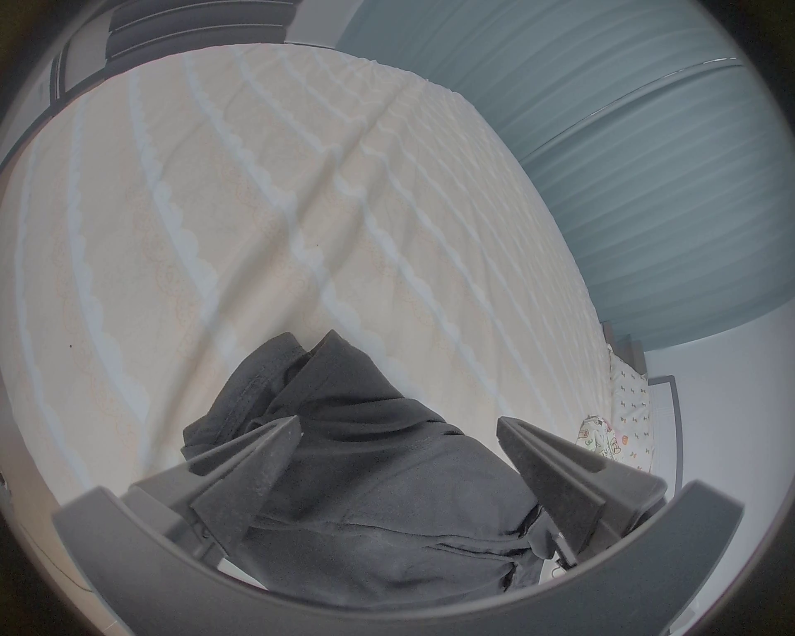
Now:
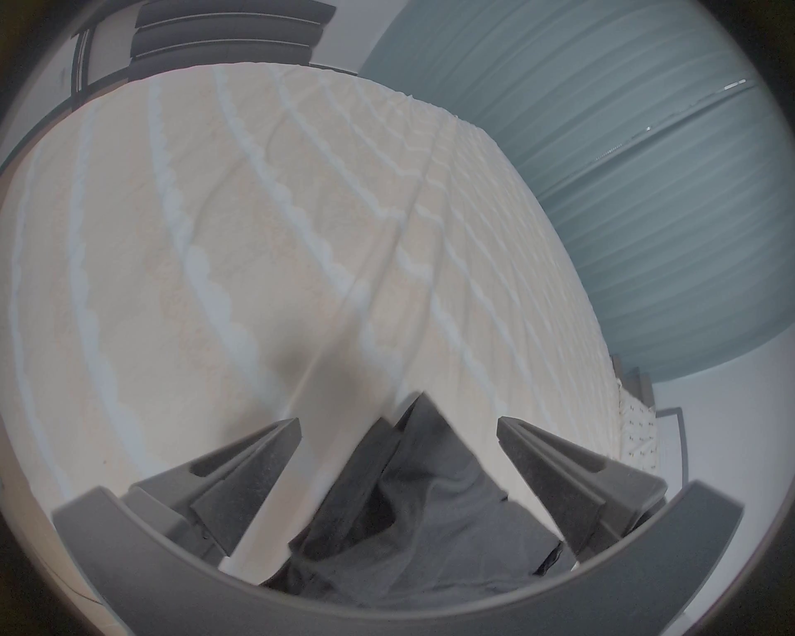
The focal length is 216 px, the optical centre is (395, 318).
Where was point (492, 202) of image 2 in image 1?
[457, 152]
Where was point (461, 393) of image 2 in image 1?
[397, 302]
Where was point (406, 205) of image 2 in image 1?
[347, 143]
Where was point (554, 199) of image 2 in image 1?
[539, 162]
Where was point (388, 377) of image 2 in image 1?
[311, 272]
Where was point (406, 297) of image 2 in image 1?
[337, 211]
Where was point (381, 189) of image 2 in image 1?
[326, 133]
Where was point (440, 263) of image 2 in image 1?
[381, 191]
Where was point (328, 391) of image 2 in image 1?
[251, 277]
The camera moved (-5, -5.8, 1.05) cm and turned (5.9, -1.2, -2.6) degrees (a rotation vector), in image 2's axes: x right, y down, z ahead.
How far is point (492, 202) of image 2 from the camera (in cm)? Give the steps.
Same point in image 1: (457, 152)
Lens distortion: too large to triangulate
Depth by eye ≈ 38.6 cm
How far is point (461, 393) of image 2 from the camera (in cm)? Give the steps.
Same point in image 1: (397, 302)
Lens distortion: small
Without the rotation = (397, 302) rotated by (-5.9, 1.2, 2.6) degrees = (402, 324)
Parallax in y = 324 − 393 = -69 px
Pixels from centre = 324 − 318 = 6 px
Depth = (focal length × move down − pixels from centre × move ahead) ÷ parallax = (216 × (-5.8) − 6 × 1.05) ÷ (-69) = (-1252.8 − 6.3) ÷ (-69) = -1259.1 ÷ (-69) = 18.2 cm
